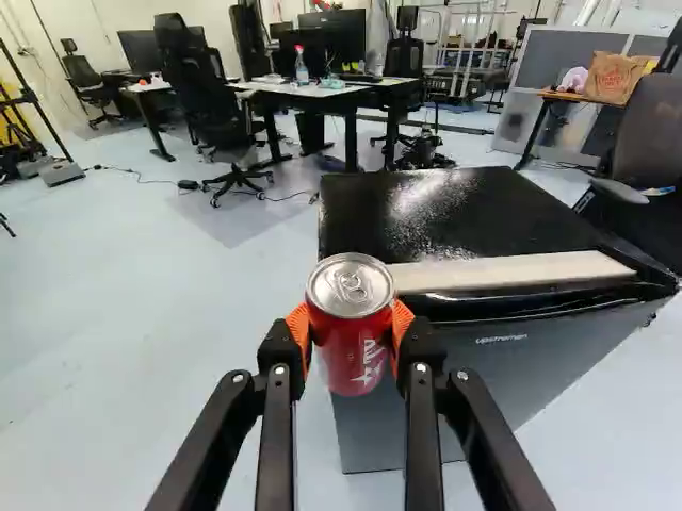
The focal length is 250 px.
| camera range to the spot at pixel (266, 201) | 2.248 m |
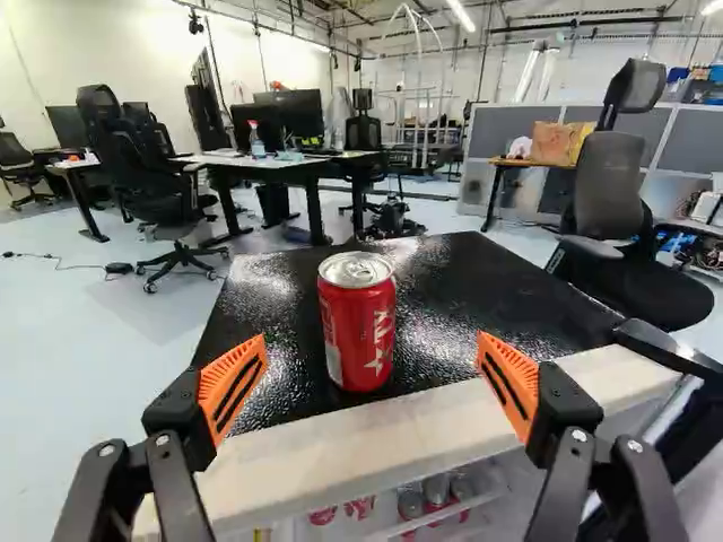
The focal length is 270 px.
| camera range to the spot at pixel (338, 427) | 0.193 m |
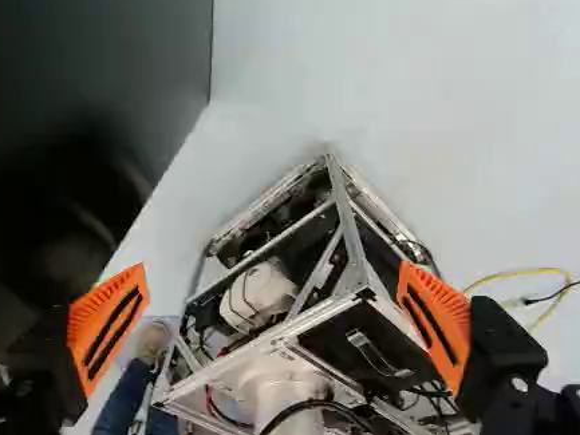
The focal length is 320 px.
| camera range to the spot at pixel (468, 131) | 0.902 m |
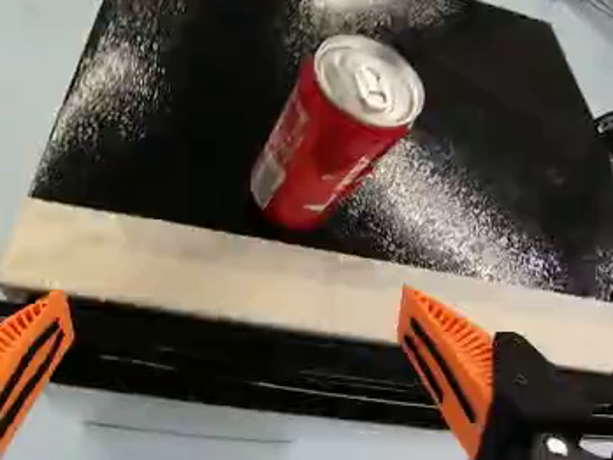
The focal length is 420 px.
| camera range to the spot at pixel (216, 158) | 0.265 m |
